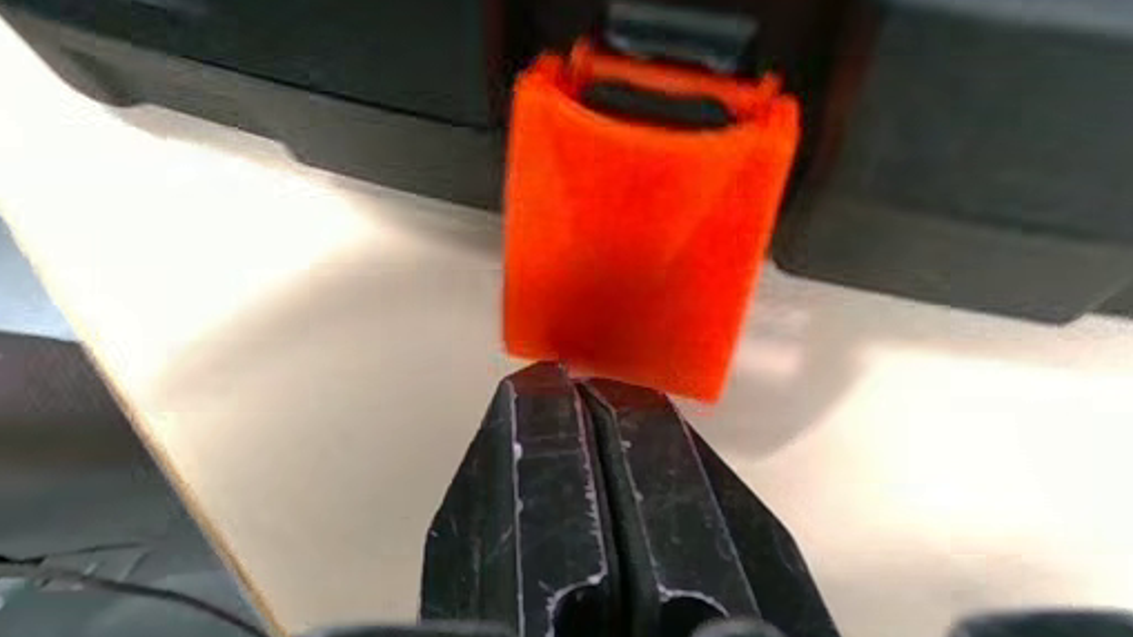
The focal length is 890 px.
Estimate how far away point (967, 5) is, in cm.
7.5
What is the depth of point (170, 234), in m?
0.144
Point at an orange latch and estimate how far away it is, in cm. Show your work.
Pixel: (646, 221)
Edge pixels: (506, 196), (767, 243)
Span in pixels = sqrt((767 - 506)**2 + (243 - 196)**2) = 265 px
Real span ~ 2.8 cm
Distance from the camera = focal length * real span / span in pixels = 890 * 2.8 / 265 = 9.4 cm
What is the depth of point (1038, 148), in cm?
8.3
